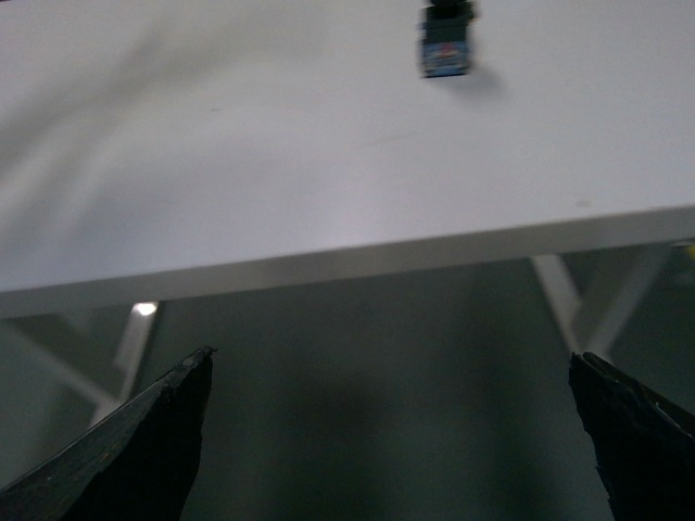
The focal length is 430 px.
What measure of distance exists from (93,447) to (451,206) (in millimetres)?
245

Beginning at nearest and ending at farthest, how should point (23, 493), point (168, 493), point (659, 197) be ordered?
1. point (23, 493)
2. point (168, 493)
3. point (659, 197)

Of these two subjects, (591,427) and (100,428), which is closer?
(100,428)

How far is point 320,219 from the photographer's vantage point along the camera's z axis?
11.09 inches

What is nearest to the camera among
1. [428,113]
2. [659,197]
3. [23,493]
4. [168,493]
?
[23,493]

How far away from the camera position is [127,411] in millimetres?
76

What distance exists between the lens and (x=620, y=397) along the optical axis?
8.0cm

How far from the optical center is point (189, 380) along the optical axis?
0.086m

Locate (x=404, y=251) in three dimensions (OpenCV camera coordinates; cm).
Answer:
(3.5, -0.9, 26.5)

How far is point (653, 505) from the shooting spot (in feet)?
0.242

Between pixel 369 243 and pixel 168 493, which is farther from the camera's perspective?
pixel 369 243

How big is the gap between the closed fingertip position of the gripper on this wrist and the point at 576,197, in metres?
0.215

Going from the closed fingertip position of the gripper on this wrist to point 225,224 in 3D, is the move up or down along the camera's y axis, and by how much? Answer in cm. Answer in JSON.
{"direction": "up", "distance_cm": 5.0}

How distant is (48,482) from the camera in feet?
0.200

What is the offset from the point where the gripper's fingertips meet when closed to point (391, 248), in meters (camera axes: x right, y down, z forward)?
(0.019, -0.034, 0.165)

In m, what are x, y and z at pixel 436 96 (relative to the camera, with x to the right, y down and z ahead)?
(0.069, -0.134, 0.338)

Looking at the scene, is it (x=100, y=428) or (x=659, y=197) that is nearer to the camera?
(x=100, y=428)

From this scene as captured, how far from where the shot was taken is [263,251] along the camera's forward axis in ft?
0.884

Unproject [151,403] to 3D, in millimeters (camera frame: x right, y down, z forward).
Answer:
(-35, 24, 77)

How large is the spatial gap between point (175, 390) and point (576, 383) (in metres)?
0.085

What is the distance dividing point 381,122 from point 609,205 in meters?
0.168

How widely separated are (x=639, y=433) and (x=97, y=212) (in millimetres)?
337

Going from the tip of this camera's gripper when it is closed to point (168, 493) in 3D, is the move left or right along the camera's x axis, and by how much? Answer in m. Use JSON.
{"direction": "left", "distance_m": 0.042}

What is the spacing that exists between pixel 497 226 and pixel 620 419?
19.1 centimetres

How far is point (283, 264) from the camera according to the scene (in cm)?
26.9

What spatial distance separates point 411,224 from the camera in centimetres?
27.3

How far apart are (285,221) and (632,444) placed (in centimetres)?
23.4
